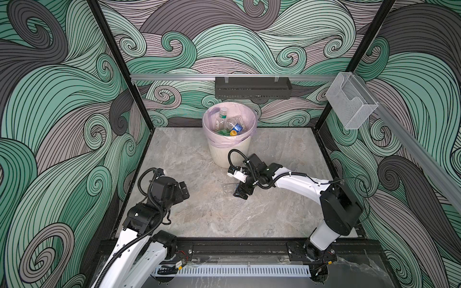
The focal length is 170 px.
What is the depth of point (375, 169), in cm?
80.0
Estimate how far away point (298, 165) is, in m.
1.04
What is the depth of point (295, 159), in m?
1.07
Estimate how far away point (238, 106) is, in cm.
95.3
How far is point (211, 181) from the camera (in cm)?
96.8
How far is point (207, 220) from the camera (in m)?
0.84
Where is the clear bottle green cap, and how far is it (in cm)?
(222, 125), 97.1 cm
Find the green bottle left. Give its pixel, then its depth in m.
(224, 132), 0.921 m
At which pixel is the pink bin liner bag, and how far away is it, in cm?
(212, 113), 94.1 cm
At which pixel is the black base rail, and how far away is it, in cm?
(191, 250), 74.8 cm
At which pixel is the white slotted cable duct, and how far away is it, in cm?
(296, 270), 71.0 cm
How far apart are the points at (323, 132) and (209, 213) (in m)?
0.93
